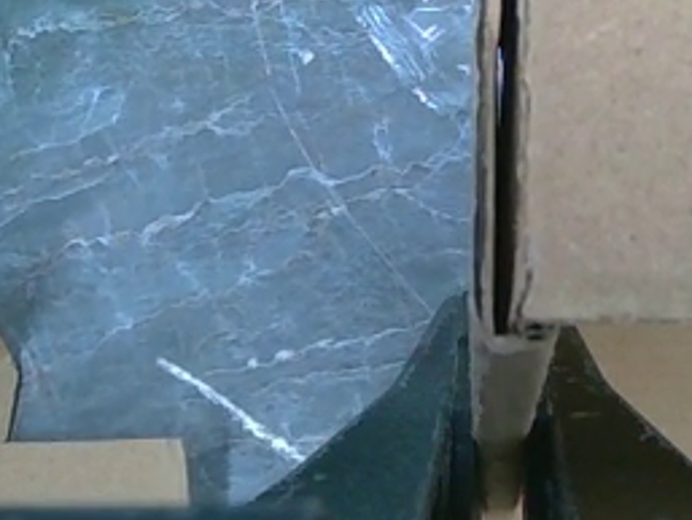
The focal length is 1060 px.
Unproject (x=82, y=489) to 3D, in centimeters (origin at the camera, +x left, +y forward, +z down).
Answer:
(5.5, 24.2, 4.9)

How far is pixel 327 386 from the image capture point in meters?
0.249

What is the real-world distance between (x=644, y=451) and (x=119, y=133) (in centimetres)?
20.5

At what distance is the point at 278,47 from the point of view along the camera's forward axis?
0.916 feet

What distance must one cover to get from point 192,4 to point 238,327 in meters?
0.089

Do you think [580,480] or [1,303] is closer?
[580,480]

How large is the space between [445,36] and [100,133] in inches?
3.57

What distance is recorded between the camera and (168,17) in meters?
0.283

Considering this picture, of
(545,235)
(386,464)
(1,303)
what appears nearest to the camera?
(545,235)

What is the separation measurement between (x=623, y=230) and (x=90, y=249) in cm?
20.9

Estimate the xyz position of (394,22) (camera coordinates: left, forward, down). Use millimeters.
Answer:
(-13, 280, -63)

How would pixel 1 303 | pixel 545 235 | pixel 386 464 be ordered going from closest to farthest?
pixel 545 235
pixel 386 464
pixel 1 303

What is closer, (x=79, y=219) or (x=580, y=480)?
(x=580, y=480)

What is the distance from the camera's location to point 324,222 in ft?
0.862

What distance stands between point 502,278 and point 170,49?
0.220 meters

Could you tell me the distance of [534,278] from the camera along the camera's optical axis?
7.0 centimetres

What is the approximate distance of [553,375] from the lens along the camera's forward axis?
111 mm

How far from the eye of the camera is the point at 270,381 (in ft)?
0.821

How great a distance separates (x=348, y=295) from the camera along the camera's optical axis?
25.6 centimetres

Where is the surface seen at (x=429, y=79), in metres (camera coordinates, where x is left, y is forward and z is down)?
(-0.022, 0.274, -0.047)

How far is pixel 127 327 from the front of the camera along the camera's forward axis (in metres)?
0.256

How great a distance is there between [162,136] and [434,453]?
0.193 meters

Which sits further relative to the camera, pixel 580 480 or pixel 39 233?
pixel 39 233
